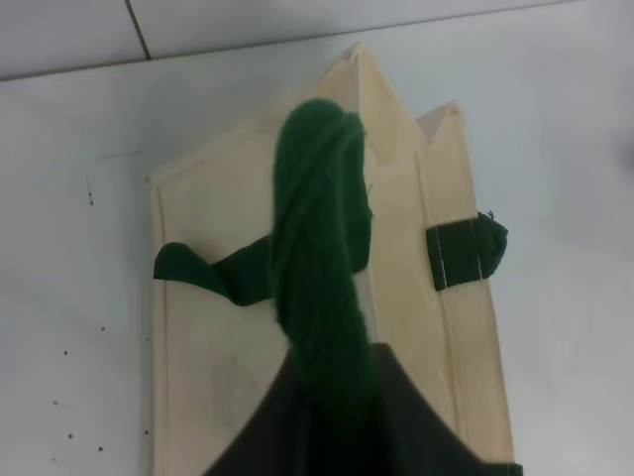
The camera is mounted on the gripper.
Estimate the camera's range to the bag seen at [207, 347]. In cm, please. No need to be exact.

The camera is 47 cm from the bag seen at [207, 347].

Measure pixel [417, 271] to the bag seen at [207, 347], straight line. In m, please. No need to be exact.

Around 0.17 m, point to point.

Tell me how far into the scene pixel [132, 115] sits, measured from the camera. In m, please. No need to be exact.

Close to 0.52 m.

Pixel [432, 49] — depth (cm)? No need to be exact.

About 54 cm from the camera.

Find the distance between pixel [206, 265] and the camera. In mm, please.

Around 458 mm.

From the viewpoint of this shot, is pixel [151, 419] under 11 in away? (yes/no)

no

